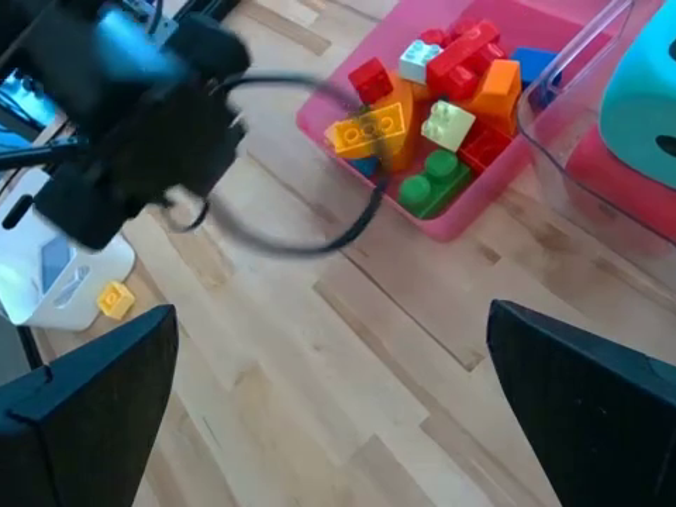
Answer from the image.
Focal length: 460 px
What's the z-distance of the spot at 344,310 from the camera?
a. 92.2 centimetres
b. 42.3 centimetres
b. 42.3 centimetres
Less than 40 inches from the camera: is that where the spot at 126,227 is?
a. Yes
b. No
a. Yes
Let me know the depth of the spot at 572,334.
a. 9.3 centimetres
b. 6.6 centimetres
a. 9.3 centimetres
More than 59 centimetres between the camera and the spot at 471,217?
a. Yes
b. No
b. No
